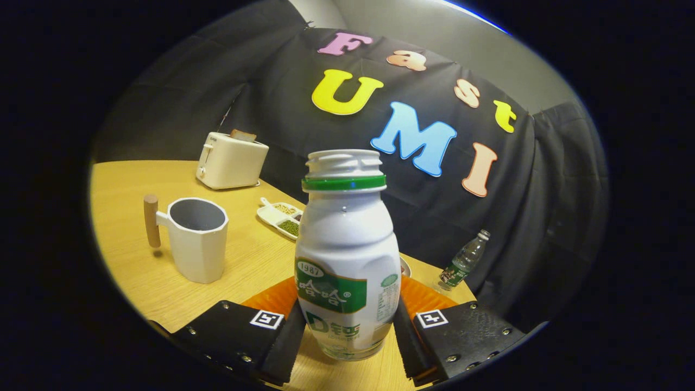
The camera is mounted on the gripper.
> Is a cream toaster in the frame? True or false?
true
> Is a white juice bottle in the frame? True or false?
true
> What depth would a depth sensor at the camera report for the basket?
I can't find the basket in this picture.
